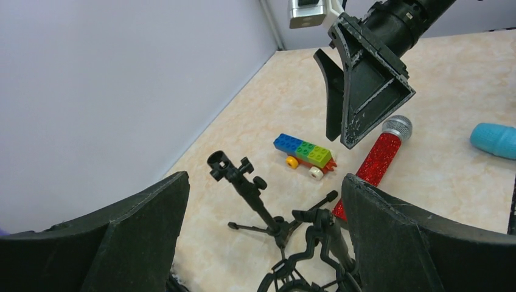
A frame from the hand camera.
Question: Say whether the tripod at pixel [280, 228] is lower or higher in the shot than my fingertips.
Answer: lower

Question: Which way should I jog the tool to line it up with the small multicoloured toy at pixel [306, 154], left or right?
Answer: right

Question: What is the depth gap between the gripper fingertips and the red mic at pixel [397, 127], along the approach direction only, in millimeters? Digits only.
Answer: 241

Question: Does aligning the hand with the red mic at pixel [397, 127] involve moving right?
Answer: yes

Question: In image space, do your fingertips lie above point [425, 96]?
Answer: no

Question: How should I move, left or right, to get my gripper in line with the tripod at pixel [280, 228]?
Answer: right

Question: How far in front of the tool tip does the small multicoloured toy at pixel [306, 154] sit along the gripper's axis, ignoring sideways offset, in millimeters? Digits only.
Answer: 230

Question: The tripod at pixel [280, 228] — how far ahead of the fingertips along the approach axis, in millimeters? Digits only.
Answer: 87

